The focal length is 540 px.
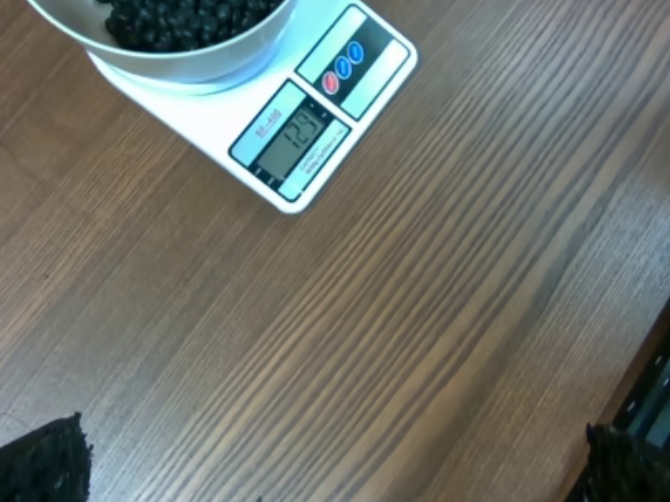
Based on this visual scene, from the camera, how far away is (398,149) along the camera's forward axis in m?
0.385

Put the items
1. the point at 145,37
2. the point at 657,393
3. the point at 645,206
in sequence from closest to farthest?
the point at 145,37 < the point at 657,393 < the point at 645,206

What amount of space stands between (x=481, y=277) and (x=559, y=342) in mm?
71

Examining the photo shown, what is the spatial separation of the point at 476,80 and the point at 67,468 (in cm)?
37.9

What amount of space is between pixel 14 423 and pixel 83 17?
0.254 meters

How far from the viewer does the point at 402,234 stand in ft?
1.231

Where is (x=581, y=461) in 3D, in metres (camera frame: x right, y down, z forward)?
(0.169, 0.144, 0.359)

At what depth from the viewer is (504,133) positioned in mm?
393

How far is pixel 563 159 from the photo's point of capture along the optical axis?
15.46 inches

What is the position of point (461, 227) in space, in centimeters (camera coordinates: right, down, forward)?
(9.0, -1.6, 37.9)

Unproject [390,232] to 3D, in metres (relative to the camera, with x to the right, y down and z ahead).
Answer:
(0.039, -0.013, 0.375)

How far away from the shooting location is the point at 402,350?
362mm

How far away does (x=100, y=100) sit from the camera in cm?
37.6

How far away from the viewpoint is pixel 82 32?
31.4 cm

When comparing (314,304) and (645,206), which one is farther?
(645,206)

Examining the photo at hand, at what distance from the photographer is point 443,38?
402 millimetres

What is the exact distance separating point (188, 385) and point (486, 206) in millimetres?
238

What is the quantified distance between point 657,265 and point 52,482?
0.412m

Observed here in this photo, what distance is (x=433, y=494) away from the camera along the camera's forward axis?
349mm

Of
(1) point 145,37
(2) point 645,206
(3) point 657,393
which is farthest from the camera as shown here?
(2) point 645,206

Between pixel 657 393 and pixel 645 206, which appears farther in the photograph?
pixel 645 206

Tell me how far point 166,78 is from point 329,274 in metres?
0.158

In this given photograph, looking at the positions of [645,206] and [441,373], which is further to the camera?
[645,206]
